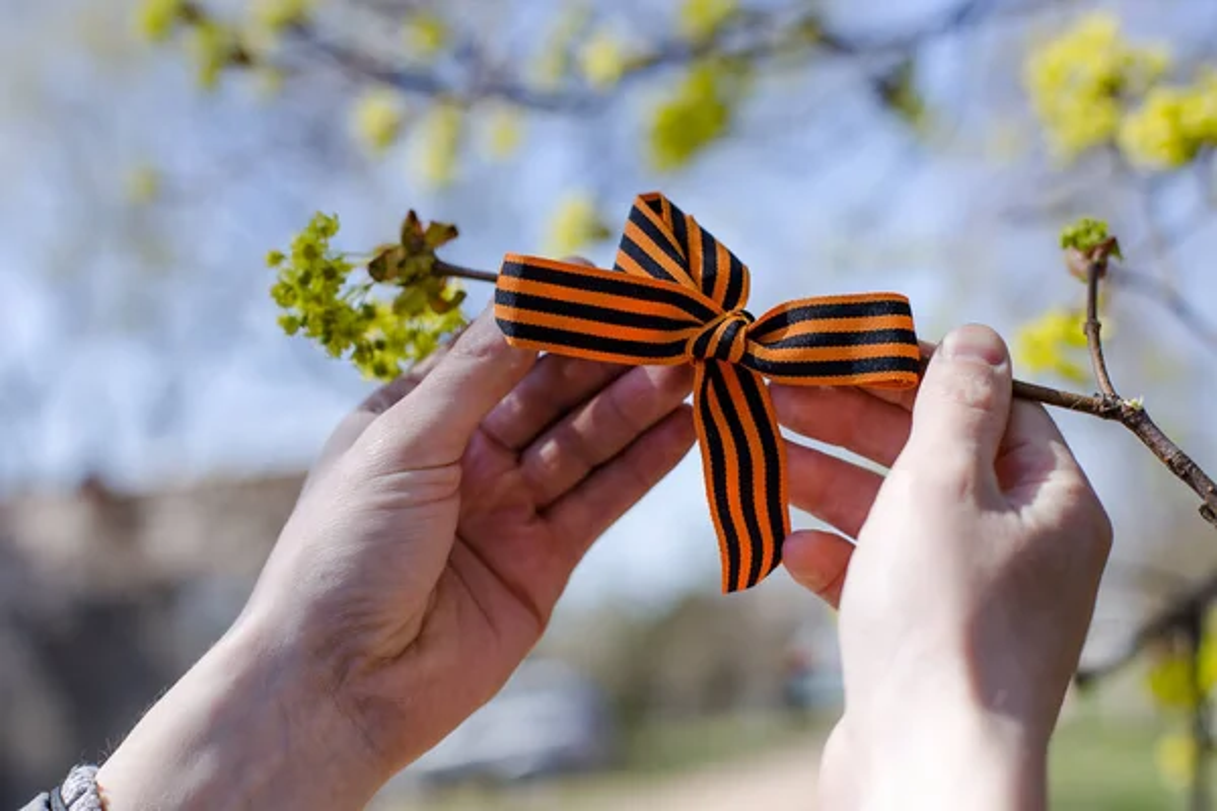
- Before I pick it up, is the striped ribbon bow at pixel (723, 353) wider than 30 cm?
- no
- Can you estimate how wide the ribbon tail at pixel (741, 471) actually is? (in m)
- About 0.028 m.
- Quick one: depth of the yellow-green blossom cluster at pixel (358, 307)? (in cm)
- I'd say 66.4 cm.
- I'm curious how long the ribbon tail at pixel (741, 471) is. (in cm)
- Somewhere around 7.9 cm.
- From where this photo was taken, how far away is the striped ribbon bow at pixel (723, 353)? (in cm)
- Roughly 63.7 cm.
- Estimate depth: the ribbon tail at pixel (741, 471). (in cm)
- Its depth is about 63.6 cm.
